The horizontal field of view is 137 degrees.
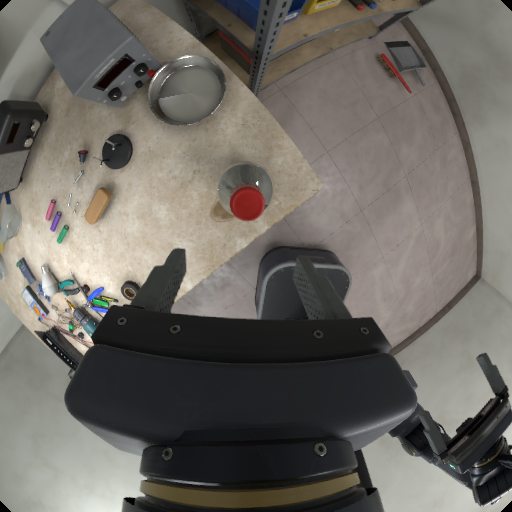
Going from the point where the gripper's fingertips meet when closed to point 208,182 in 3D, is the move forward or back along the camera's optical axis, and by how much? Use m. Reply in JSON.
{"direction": "forward", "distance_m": 0.249}

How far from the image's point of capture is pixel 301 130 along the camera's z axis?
2.996 feet

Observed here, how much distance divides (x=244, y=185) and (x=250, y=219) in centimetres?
3.4

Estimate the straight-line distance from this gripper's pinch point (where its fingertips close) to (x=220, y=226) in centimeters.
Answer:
31.0

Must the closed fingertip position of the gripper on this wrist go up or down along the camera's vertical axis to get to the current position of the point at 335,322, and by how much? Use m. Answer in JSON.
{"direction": "down", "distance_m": 0.020}

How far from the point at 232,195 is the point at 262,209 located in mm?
31

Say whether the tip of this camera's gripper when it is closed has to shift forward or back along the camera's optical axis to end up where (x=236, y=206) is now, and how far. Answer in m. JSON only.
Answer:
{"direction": "forward", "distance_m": 0.032}

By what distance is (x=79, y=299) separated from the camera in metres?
0.521

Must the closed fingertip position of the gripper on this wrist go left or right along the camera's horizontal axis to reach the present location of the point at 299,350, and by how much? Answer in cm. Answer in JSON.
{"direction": "right", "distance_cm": 2.6}

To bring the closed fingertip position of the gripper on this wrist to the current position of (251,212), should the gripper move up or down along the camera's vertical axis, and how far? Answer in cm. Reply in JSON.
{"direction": "up", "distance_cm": 4.7}

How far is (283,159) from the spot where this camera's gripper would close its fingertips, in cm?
32.0

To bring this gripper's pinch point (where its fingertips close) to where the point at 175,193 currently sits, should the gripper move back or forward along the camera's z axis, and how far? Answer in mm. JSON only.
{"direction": "forward", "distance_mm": 253}

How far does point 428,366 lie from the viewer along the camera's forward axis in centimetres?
138.3

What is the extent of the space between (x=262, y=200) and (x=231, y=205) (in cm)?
2.9

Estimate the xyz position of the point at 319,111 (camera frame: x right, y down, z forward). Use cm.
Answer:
(31.9, -72.5, 86.8)

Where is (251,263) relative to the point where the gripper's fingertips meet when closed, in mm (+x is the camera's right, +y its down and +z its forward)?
(-14, 37, 1061)

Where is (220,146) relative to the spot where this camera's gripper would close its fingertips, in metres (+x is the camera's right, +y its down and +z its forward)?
(-0.059, -0.223, 0.218)

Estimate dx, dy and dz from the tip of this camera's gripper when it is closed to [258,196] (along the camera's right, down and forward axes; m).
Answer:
(0.014, -0.061, 0.029)

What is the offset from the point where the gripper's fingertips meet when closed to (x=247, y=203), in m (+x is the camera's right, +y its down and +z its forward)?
(0.004, -0.055, 0.031)

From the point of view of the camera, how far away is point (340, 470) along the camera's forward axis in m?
0.027
